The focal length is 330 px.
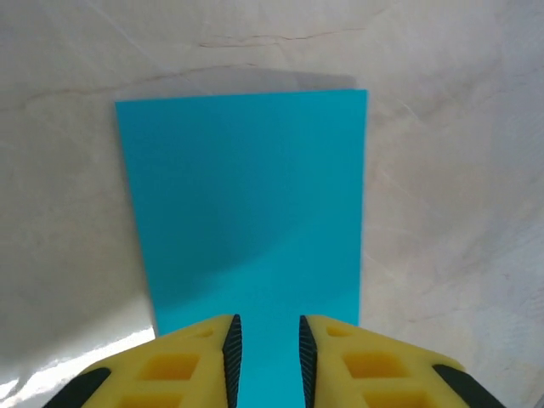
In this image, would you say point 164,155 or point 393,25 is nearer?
point 164,155

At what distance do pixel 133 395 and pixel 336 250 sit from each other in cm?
10.7

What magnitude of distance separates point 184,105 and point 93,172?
0.104ft

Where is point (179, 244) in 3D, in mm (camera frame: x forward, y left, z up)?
(106, 28, -12)

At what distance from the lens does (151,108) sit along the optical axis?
0.308ft

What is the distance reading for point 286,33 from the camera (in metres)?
0.115

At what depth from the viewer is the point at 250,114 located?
0.368 feet

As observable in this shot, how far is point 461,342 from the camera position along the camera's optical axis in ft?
0.808

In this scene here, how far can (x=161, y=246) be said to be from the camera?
0.103 m

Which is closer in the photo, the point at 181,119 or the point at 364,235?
the point at 181,119

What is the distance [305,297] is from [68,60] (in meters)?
0.117

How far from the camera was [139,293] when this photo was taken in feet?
0.334

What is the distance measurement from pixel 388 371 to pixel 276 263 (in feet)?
0.219

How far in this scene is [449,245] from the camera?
208mm

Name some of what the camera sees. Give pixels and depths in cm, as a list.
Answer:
- sheet (247, 204): 11.8 cm

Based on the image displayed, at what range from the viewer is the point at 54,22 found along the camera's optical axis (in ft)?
0.258

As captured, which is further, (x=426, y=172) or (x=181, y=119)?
(x=426, y=172)

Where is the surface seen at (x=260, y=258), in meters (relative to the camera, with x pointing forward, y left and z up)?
(0.126, 0.002, -0.020)
